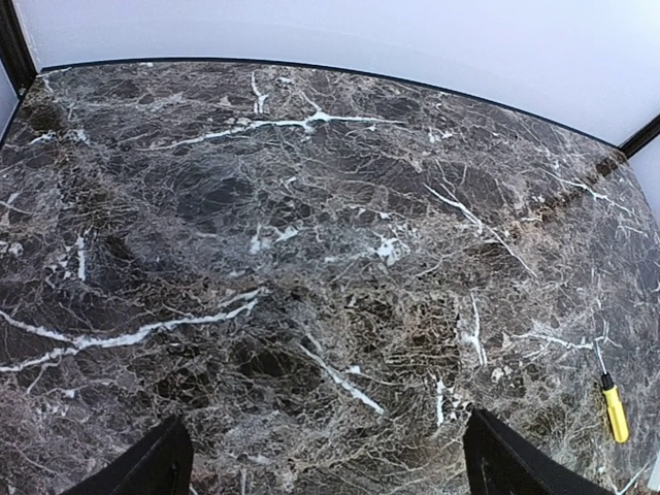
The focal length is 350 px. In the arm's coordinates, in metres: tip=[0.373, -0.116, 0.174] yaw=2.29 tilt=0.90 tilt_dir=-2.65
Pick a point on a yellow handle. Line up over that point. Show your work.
Yellow handle: pixel (613, 396)
Spot straight below the gripper: (267, 419)
Offset right in the picture ≈ 0.398 m
Offset up in the picture ≈ -0.025 m (as if seen from straight overhead; perspective puts the point's pixel above the landing spot)
Picture right, in the arm's axes = (cos(yaw), sin(yaw)) = (cos(2.29), sin(2.29)) = (-0.659, 0.752)
Picture up, in the arm's axes = (-sin(yaw), cos(yaw)) = (-0.752, -0.659)
Move = offset right × picture right + offset up × picture up = 0.398 × (-0.659, 0.752) + (-0.025) × (-0.752, -0.659) = (-0.243, 0.316) m
New position = tip + move = (0.373, -0.116) + (-0.243, 0.316) = (0.130, 0.200) m
Length of the move = √((-0.243)² + 0.316²) = 0.399 m
Lined up before the move (within 0.02 m)? 0.399 ≥ 0.02, so no
